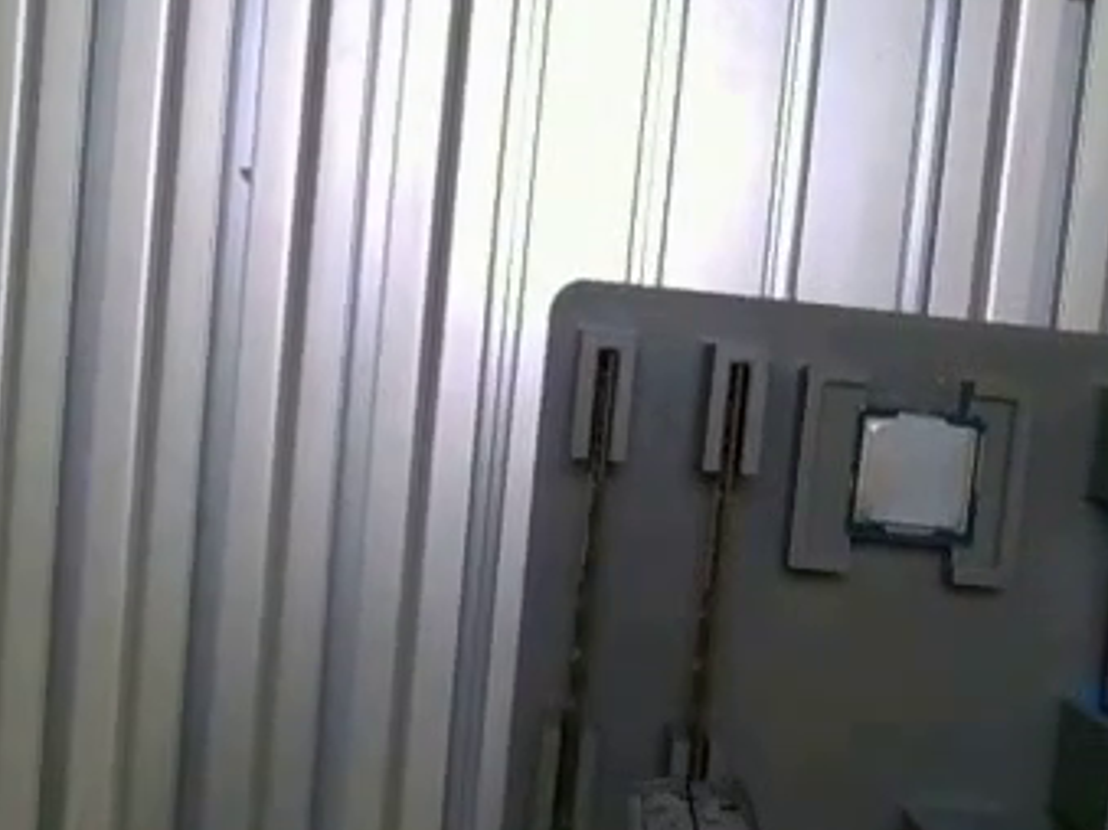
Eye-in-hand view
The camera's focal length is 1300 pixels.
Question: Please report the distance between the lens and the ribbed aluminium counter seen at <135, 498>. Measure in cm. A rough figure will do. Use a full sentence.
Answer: The ribbed aluminium counter seen at <135, 498> sits 37 cm from the camera.

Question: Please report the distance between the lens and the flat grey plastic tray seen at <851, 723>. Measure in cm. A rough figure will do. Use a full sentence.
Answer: The flat grey plastic tray seen at <851, 723> sits 37 cm from the camera.

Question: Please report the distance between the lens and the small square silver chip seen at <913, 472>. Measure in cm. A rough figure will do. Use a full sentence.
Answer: The small square silver chip seen at <913, 472> sits 36 cm from the camera.

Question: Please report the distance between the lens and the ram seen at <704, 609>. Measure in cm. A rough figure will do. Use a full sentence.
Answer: The ram seen at <704, 609> sits 37 cm from the camera.

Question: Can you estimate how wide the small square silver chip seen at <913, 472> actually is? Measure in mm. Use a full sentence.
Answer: To grasp the small square silver chip seen at <913, 472>, the gripper must open about 32 mm.

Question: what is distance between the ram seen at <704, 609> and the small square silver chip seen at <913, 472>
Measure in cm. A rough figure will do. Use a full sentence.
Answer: The Euclidean distance from the ram seen at <704, 609> to the small square silver chip seen at <913, 472> measures 7 cm.

